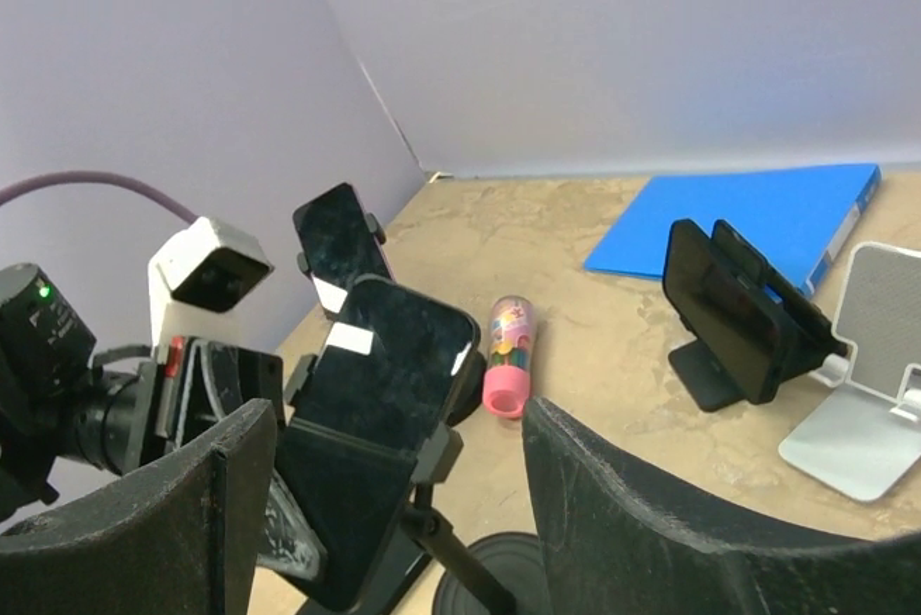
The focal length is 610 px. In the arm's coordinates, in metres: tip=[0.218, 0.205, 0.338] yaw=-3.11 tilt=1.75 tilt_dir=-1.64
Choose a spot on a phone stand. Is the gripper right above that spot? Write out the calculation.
Phone stand: pixel (900, 397)
Spot straight below the gripper: below the picture
Error right in the picture ≈ 0.194 m
Error up in the picture ≈ 0.161 m
Picture right, in the arm's axes = (cos(yaw), sin(yaw)) = (cos(-3.11), sin(-3.11)) = (-1.000, -0.032)
Picture up, in the arm's axes = (-sin(yaw), cos(yaw)) = (0.032, -1.000)
Move = error right × picture right + error up × picture up = 0.194 × (-1.000, -0.032) + 0.161 × (0.032, -1.000) = (-0.189, -0.167) m
Target = tip + move = (0.218, 0.205) + (-0.189, -0.167) = (0.029, 0.038) m
Length of the move = √((-0.189)² + (-0.167)²) = 0.252 m
Lined up (within 0.02 m)? 0.252 ≥ 0.02, so no
